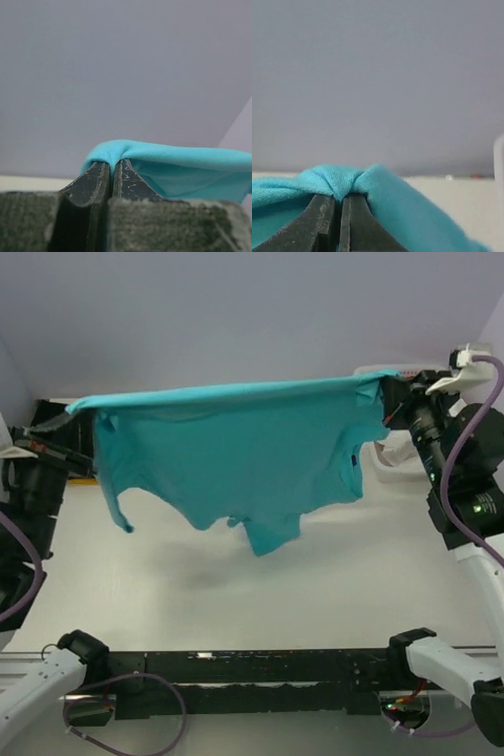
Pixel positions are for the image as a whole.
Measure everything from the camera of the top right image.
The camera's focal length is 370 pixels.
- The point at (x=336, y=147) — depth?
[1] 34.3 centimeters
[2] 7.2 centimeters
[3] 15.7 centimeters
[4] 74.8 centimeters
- 4
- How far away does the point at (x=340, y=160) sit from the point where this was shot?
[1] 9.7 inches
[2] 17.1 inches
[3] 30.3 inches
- 3
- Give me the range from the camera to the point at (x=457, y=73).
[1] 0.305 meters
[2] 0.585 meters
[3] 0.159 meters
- 2
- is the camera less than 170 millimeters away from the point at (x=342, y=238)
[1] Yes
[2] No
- 1
